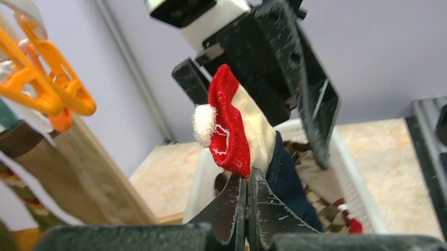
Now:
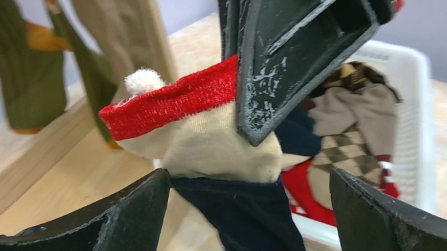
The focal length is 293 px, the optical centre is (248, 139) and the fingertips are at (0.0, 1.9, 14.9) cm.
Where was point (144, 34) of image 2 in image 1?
[123, 198]
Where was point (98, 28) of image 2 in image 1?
[88, 212]
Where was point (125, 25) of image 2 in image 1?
[109, 199]
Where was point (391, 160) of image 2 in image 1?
[345, 202]
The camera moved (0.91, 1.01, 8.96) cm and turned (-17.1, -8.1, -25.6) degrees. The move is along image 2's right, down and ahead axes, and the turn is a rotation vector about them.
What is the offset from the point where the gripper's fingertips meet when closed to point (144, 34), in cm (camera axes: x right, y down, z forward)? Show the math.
Same point in image 1: (123, 198)
Lens distortion: small
Corrected for the turn = (123, 198) rotated by (17.1, 8.1, 25.6) degrees = (174, 63)
Disparity in x = 174 - 144 = 30 px
Pixels from centre = 174 - 248 = -74 px
Depth = (focal length · move right - pixels from centre · move ahead) / disparity = (293 · 0.91 - (-74) · 8.96) / 30 = (266.63 - (-663.04)) / 30 = 929.67 / 30 = 31.0 cm
Right of the camera = (x - centre x) · depth / focal length = (144 - 248) · 31.0 / 293 = -11.0 cm
Down from the camera = (y - centre y) · depth / focal length = (34 - 139) · 31.0 / 293 = -11.1 cm
From the fingertips = (right, down, depth) - fingertips = (-11.0, -11.1, 31.0) - (0.0, 1.9, 14.9) = (-11.0, -13.0, 16.1) cm
Would the fingertips close on that exact spot? no
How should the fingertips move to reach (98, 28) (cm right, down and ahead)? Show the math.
Same point in image 1: (88, 212)
Lens distortion: small
Corrected for the turn = (88, 212) rotated by (17.1, 8.1, 25.6) degrees = (141, 61)
Disparity in x = 141 - 98 = 43 px
Pixels from centre = 141 - 248 = -107 px
Depth = (focal length · move right - pixels from centre · move ahead) / disparity = (293 · 0.91 - (-107) · 8.96) / 43 = (266.63 - (-958.72)) / 43 = 1225.35 / 43 = 28.5 cm
Right of the camera ≈ -14.8 cm
Down from the camera ≈ -10.9 cm
From the fingertips = (right, down, depth) - fingertips = (-14.8, -10.9, 28.5) - (0.0, 1.9, 14.9) = (-14.8, -12.8, 13.6) cm
Would the fingertips close on that exact spot? no
